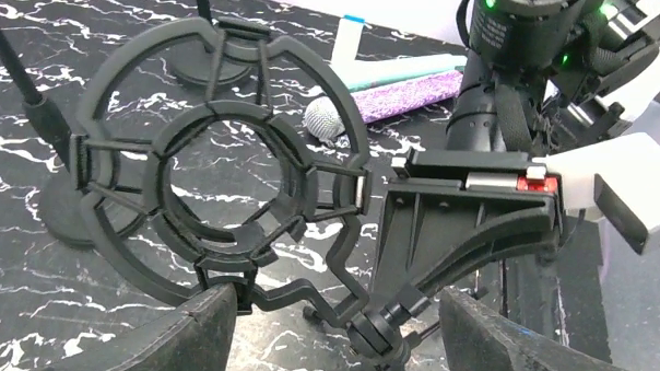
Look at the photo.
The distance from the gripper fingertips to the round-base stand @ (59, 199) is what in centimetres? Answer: The gap from the gripper tips to the round-base stand @ (59, 199) is around 43.1 centimeters.
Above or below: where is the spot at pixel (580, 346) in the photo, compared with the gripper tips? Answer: In the photo, the spot at pixel (580, 346) is below the gripper tips.
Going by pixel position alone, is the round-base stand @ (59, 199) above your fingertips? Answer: Yes.
